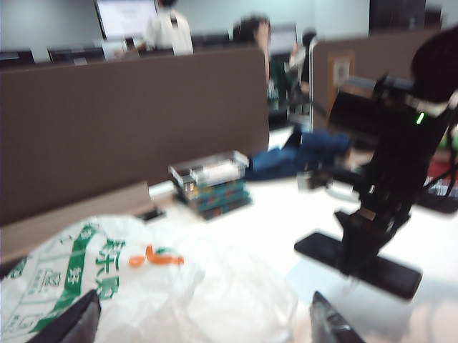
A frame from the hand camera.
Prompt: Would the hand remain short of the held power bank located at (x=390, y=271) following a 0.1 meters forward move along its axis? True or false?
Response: true

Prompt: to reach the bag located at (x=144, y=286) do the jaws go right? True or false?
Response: false

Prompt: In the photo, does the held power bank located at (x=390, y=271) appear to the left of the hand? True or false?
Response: false

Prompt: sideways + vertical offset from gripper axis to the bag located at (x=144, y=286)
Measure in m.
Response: left by 0.079 meters and down by 0.167 meters

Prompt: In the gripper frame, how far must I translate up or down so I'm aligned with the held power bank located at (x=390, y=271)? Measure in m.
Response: down by 0.205 meters

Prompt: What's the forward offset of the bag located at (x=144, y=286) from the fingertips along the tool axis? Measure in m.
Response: 0.154 meters

